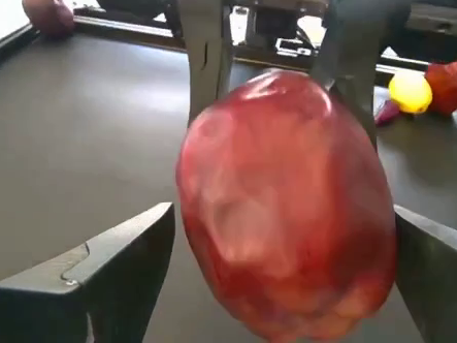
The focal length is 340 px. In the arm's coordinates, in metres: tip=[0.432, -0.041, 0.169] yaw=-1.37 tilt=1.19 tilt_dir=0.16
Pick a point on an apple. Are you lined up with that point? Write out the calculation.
Apple: at (284, 198)
Spot straight below the gripper: (280, 218)
Offset right in the image ≈ -0.004 m
Offset up in the image ≈ -0.014 m, after correcting for the viewing angle (in raw pixels, the point is above the landing spot)
Image right, in the arm's axes = (cos(yaw), sin(yaw)) = (cos(-1.37), sin(-1.37)) = (0.199, -0.980)
Image up, in the arm's axes = (-sin(yaw), cos(yaw)) = (0.980, 0.199)
Move = offset right × image right + offset up × image up = -0.004 × (0.199, -0.980) + (-0.014) × (0.980, 0.199) = (-0.015, 0.001) m
Goal = tip + move = (0.432, -0.041) + (-0.015, 0.001) = (0.417, -0.040) m
Length of the move = √((-0.015)² + 0.001²) = 0.015 m
Lined up (within 0.02 m)? 0.015 < 0.02, so yes
